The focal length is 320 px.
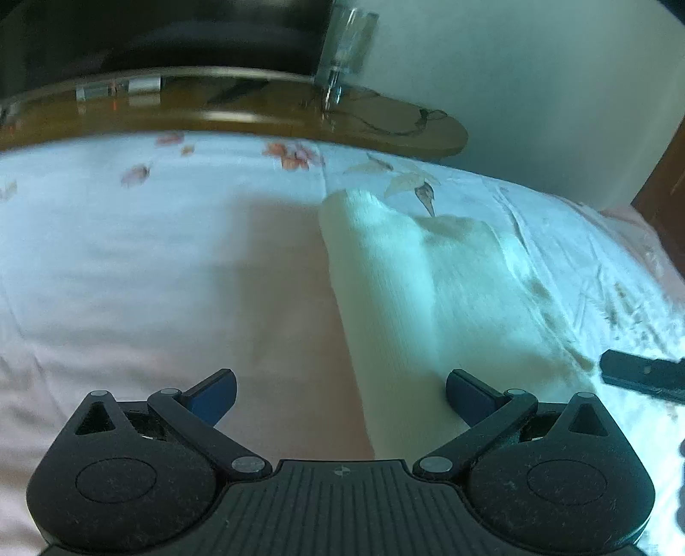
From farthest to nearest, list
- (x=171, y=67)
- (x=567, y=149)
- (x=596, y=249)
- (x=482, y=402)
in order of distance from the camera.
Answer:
(x=567, y=149), (x=171, y=67), (x=596, y=249), (x=482, y=402)

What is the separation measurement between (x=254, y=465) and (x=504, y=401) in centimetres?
7.9

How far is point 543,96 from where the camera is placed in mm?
852

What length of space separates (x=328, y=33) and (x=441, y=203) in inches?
22.03

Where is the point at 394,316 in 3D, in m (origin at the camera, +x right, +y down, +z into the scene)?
(0.025, 0.011, 0.159)

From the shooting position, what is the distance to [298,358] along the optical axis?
176 mm

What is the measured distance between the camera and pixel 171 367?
149 millimetres

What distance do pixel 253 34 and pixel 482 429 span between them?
31.82 inches

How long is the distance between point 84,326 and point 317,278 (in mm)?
159

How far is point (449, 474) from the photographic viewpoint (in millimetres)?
59

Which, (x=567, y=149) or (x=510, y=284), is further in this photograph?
(x=567, y=149)

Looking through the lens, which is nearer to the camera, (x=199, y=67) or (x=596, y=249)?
(x=596, y=249)

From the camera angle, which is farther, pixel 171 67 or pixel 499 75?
pixel 499 75

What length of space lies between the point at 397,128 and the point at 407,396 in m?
0.77

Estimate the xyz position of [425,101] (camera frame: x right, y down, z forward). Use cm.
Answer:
(27.1, -65.0, 90.4)

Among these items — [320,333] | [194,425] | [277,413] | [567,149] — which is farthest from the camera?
[567,149]

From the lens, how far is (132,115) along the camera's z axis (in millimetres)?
540

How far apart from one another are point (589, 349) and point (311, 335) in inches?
11.15

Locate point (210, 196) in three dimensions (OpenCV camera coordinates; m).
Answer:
(-0.115, -0.085, 0.248)

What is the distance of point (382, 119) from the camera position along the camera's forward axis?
747mm

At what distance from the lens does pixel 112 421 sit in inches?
2.55

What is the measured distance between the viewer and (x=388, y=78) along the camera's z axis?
0.84 meters

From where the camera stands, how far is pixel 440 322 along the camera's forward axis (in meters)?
0.17
